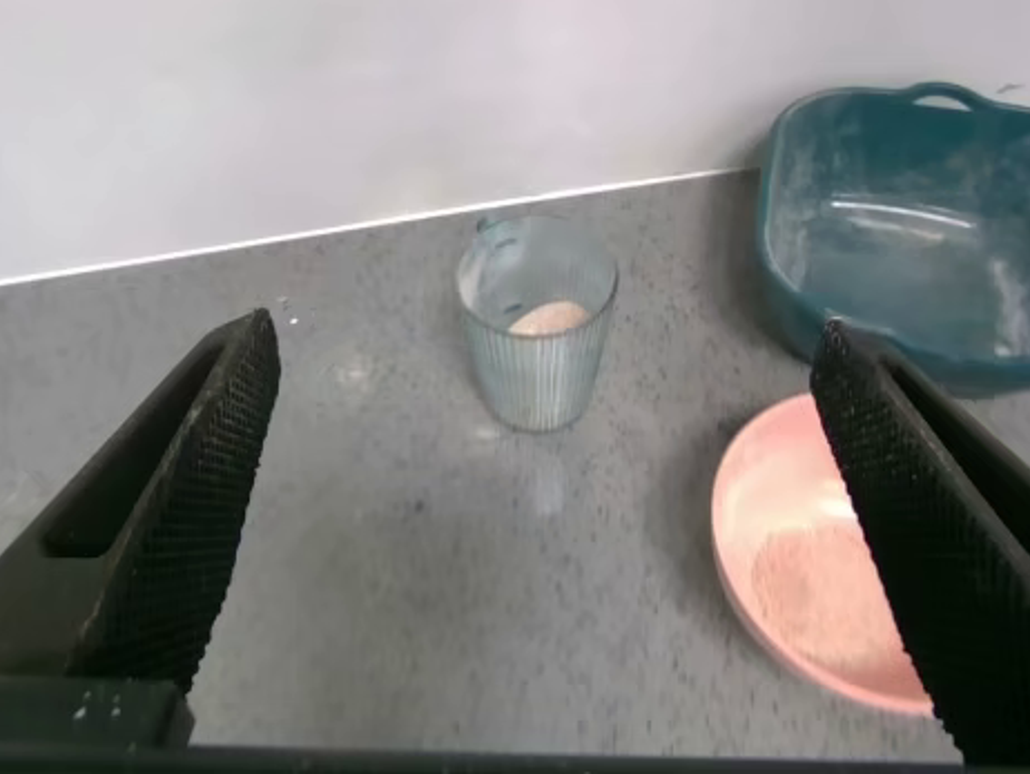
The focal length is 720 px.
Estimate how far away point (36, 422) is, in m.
0.467
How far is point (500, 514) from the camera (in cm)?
40.7
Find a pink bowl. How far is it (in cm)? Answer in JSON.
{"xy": [794, 558], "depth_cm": 37.3}
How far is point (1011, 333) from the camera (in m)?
0.438
